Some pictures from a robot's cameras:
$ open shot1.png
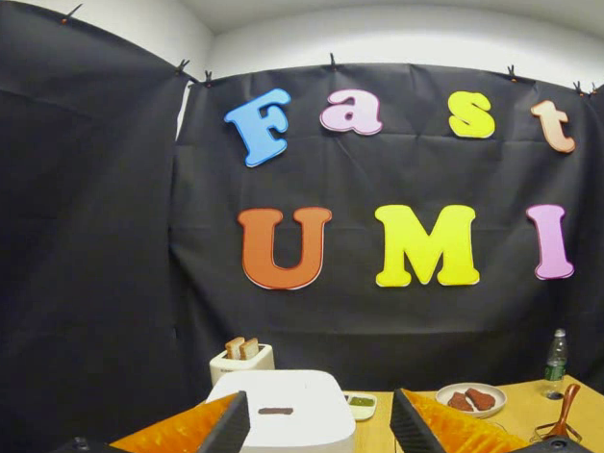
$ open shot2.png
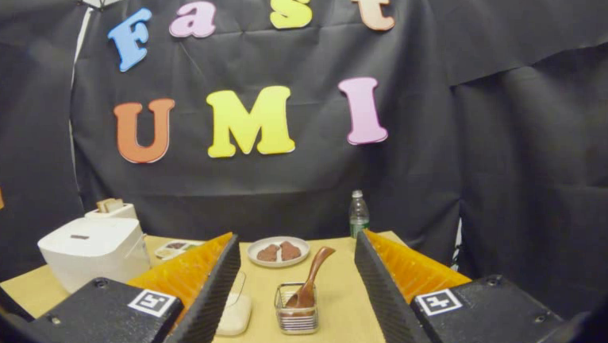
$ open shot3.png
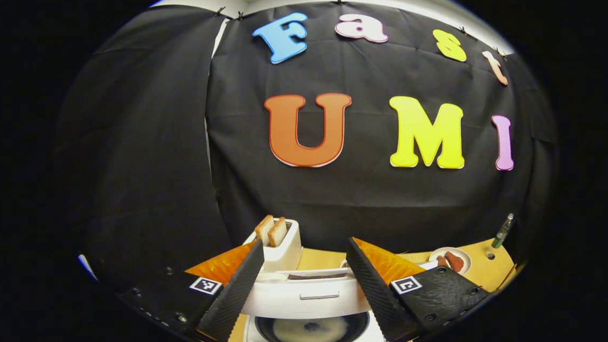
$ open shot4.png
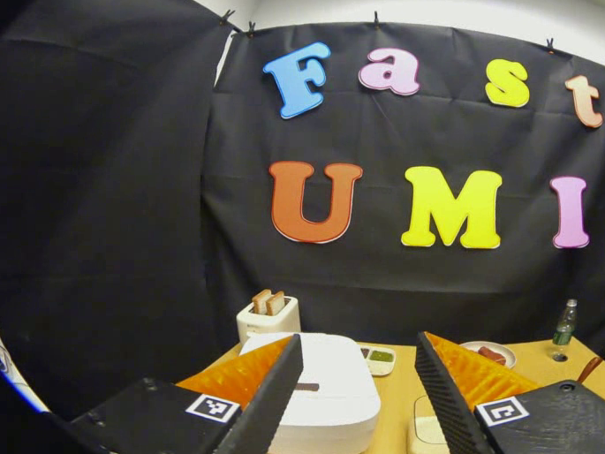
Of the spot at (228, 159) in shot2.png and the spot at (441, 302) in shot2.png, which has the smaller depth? the spot at (441, 302) in shot2.png
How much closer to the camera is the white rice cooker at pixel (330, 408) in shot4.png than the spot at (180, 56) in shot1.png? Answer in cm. 127.1 centimetres
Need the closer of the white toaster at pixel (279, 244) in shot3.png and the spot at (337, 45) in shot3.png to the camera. the white toaster at pixel (279, 244) in shot3.png
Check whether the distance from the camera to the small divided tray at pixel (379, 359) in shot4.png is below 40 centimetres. no
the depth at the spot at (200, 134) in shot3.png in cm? 56.9 centimetres
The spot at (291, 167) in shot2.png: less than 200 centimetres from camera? yes
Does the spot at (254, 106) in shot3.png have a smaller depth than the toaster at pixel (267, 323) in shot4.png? yes
